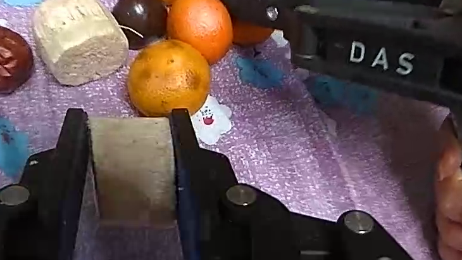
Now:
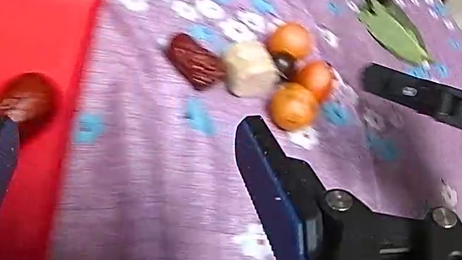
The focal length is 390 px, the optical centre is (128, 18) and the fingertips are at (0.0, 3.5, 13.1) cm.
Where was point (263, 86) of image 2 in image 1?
[106, 60]
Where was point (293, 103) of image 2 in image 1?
[161, 74]
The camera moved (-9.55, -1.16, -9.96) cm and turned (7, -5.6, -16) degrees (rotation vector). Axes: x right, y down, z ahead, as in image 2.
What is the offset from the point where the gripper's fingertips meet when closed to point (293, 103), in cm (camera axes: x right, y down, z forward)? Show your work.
Same point in image 1: (161, 74)
Lens distortion: too large to triangulate
Depth by eye ≈ 23.9 cm
Right of the camera ≈ 11.0 cm
Down from the camera ≈ 5.7 cm
From the fingertips = (right, down, depth) - fingertips = (11.0, 5.7, 23.9) - (0.0, 3.5, 13.1) = (11.0, 2.2, 10.8) cm
If I closed now, would that point be between the fingertips? no
